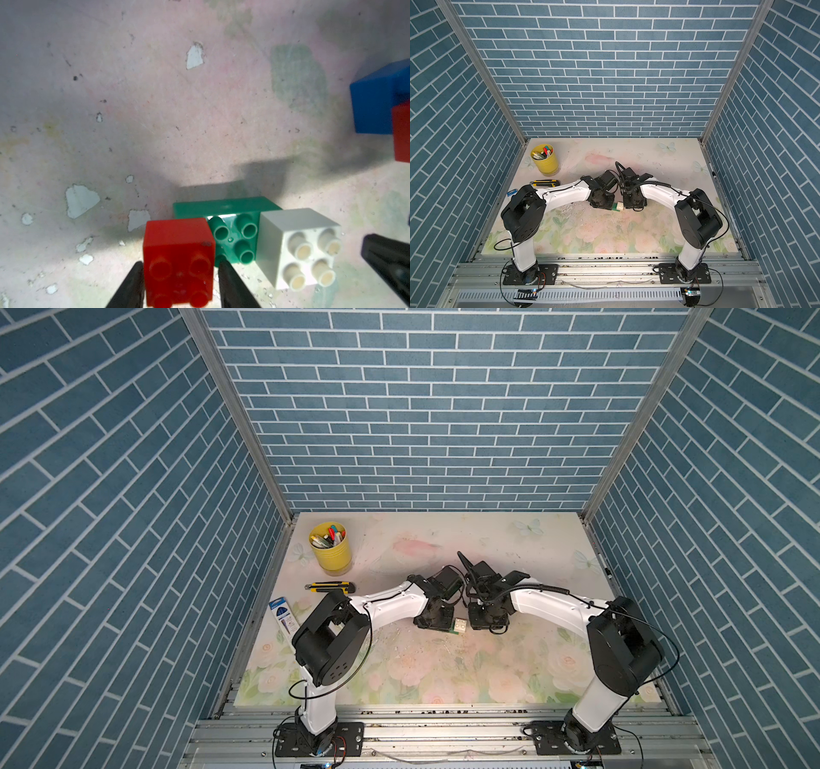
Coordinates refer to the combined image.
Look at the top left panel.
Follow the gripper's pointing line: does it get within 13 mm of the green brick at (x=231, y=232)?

No.

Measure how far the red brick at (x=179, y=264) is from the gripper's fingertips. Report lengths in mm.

23 mm.

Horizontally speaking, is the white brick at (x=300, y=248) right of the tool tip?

Yes.

